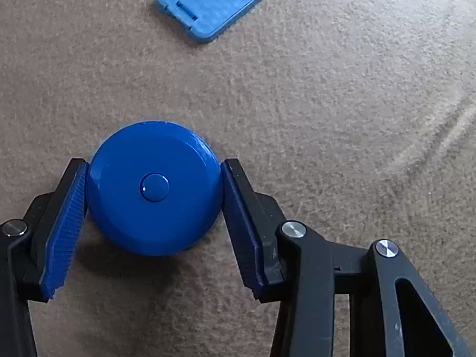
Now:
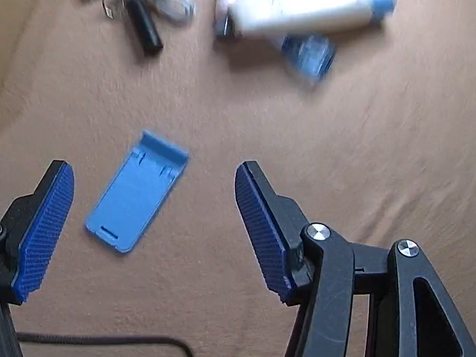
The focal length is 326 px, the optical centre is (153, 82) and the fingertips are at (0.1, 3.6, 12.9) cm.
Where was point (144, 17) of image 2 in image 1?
out of view
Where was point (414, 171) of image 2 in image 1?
out of view
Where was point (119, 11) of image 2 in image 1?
out of view
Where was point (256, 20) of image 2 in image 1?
out of view
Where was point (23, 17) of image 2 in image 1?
out of view
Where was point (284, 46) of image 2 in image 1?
out of view
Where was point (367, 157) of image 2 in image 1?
[448, 53]
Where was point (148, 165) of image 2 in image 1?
out of view
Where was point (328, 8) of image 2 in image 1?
out of view
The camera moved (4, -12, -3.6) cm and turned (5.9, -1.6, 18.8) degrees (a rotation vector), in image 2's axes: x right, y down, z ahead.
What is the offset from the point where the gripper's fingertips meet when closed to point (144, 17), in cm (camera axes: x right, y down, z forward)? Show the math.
In image 1: out of view, so can't triangulate
Estimated depth ≈ 25.5 cm
Right of the camera ≈ -0.8 cm
Down from the camera ≈ -5.2 cm
Offset = (right, down, depth) - fingertips = (-0.8, -5.2, 25.5) - (0.1, 3.6, 12.9) = (-0.9, -8.8, 12.6) cm
Between the fingers? no
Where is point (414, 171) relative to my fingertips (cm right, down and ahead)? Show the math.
In image 1: out of view, so can't triangulate
Estimated depth ≈ 17.1 cm
Right of the camera ≈ 18.7 cm
Down from the camera ≈ 6.4 cm
Offset = (right, down, depth) - fingertips = (18.7, 6.4, 17.1) - (0.1, 3.6, 12.9) = (18.6, 2.8, 4.2) cm
Between the fingers? no
